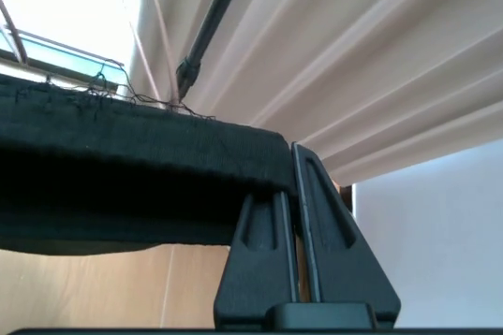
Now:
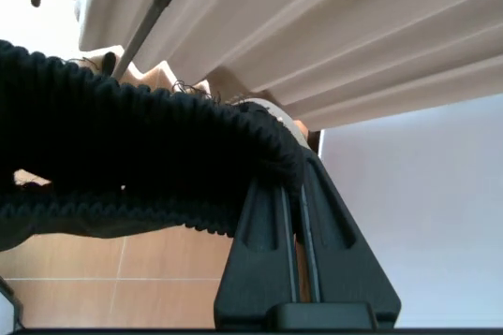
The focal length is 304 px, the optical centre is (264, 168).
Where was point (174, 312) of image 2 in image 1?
out of view
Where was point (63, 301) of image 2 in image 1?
out of view
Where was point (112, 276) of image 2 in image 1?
out of view
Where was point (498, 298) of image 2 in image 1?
out of view
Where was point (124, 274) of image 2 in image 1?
out of view
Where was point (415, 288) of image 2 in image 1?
out of view
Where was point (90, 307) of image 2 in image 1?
out of view
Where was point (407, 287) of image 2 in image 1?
out of view
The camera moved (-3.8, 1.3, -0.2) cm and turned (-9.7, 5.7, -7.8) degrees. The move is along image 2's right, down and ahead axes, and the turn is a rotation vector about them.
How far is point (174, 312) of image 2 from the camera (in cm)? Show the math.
Same point in image 1: out of view, so can't triangulate
Estimated depth ~ 118.0 cm
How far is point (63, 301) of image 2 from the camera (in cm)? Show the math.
Same point in image 1: out of view, so can't triangulate
Estimated depth ~ 96.7 cm
